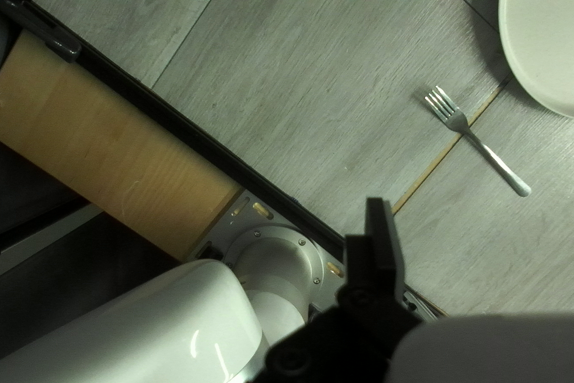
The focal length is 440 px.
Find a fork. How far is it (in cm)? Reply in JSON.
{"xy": [445, 108], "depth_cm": 51.1}
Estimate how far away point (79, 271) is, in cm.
73.8
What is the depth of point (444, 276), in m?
0.57
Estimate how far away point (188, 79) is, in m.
0.50
